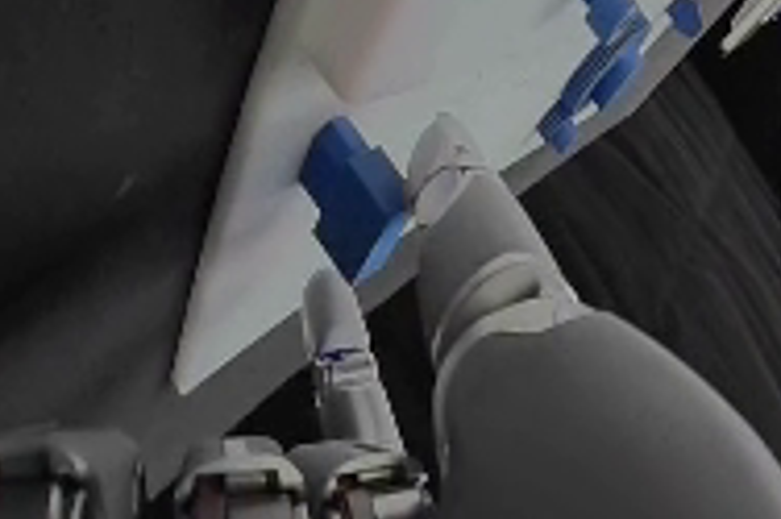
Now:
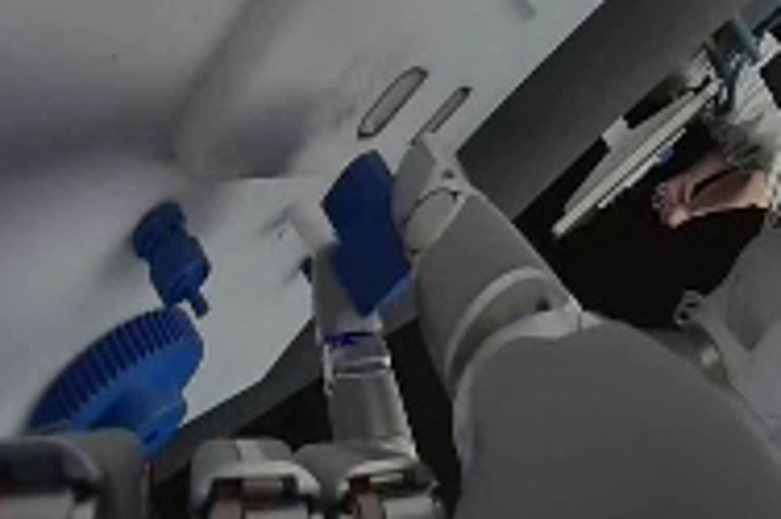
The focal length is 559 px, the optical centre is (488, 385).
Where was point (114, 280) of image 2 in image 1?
out of view
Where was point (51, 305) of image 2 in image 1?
out of view
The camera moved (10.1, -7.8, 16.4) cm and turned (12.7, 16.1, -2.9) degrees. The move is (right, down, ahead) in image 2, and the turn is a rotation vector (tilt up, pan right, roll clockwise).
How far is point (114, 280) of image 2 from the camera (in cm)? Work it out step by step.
Match in image 1: out of view, so can't triangulate
Depth by eye ≈ 11.5 cm
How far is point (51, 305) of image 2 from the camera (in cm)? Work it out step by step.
Match in image 1: out of view, so can't triangulate
Depth by eye ≈ 10.0 cm
